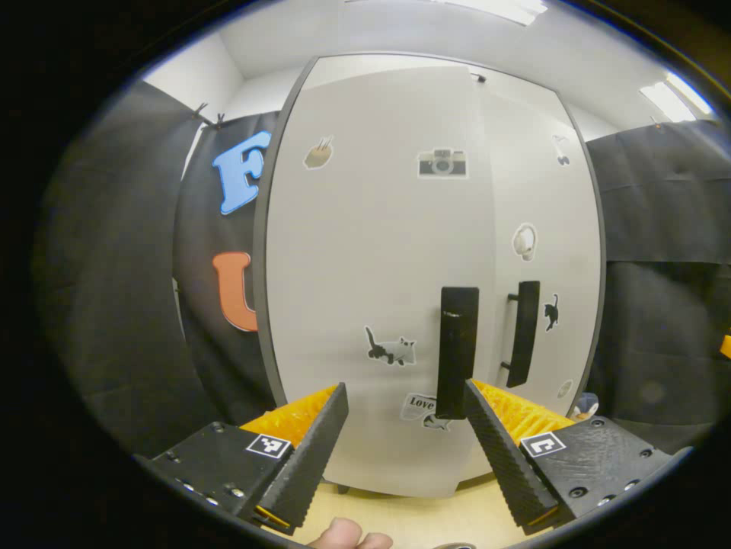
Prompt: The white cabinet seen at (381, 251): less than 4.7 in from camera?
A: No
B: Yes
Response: A

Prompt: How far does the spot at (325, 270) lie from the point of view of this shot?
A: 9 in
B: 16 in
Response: A

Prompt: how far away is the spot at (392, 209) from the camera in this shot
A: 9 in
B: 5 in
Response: A

